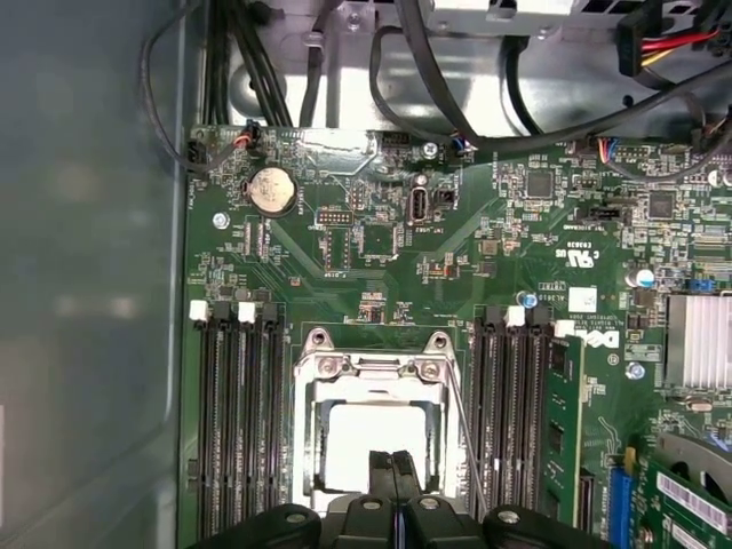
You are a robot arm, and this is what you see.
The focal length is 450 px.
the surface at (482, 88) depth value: 0.222 metres
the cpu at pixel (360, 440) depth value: 0.200 metres
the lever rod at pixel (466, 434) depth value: 0.207 metres
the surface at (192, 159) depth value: 0.199 metres
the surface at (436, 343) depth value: 0.209 metres
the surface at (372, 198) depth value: 0.208 metres
